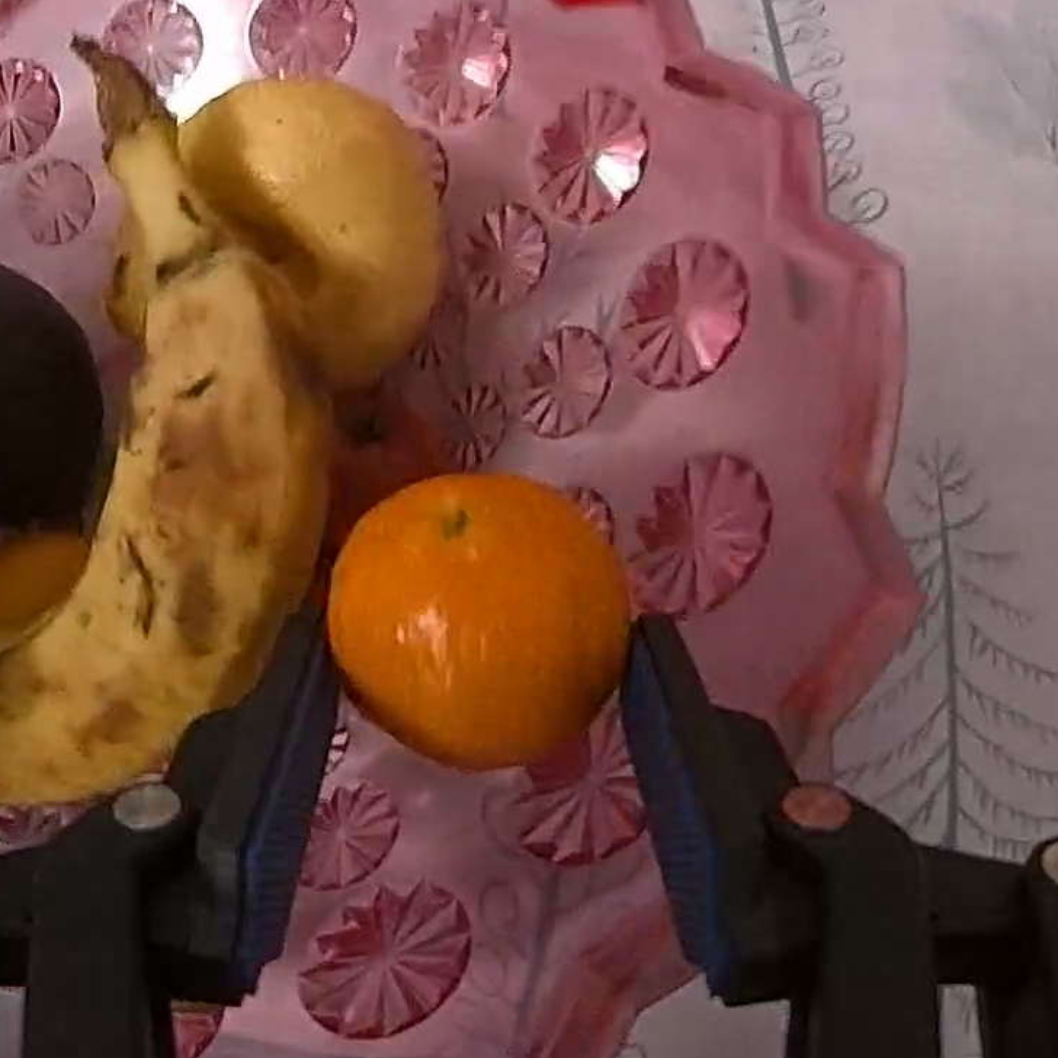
A string stretched from the round orange near (477, 602) to the banana near (202, 557) would measure 4.6 centimetres.
Measured across, the round orange near (477, 602) comes to 3.6 centimetres.
The distance between the camera and the banana near (202, 557) comes out to 12.2 centimetres.
